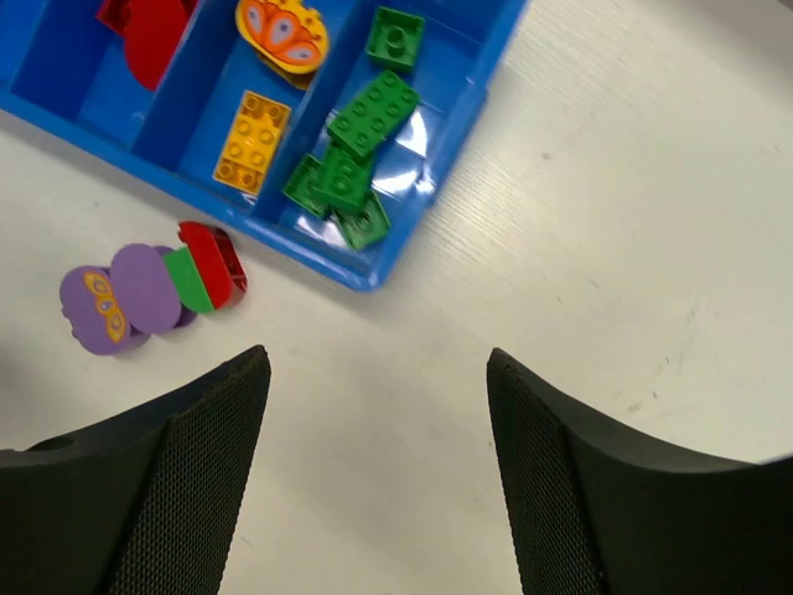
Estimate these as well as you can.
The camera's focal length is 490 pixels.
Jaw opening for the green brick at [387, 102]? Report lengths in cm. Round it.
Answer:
My estimate is 3 cm.
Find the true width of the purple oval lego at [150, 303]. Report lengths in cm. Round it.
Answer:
Best guess: 4 cm.
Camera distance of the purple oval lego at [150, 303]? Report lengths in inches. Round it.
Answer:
About 13 in from the camera.
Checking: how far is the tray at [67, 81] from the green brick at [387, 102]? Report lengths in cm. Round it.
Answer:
Straight line: 22 cm.
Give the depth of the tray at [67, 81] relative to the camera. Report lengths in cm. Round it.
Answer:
Approximately 32 cm.
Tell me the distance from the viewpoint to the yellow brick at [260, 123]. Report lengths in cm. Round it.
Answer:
About 32 cm from the camera.
